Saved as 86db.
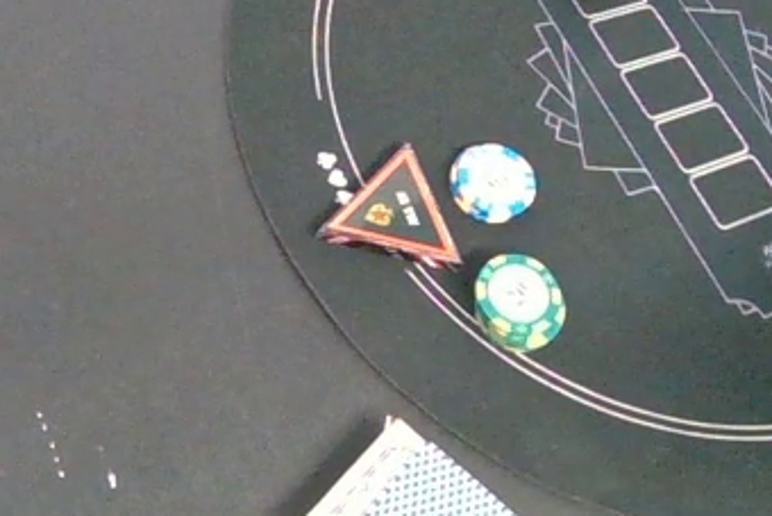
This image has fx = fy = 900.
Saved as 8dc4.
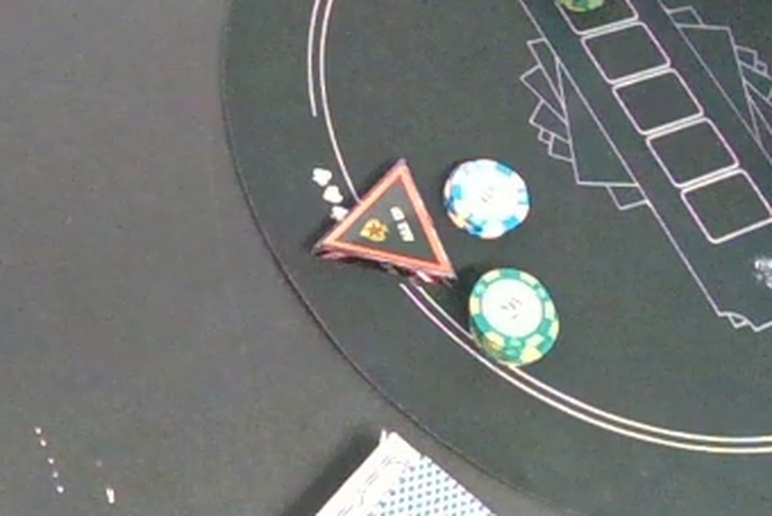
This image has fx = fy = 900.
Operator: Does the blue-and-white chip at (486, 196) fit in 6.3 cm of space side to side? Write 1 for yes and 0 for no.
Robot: 1
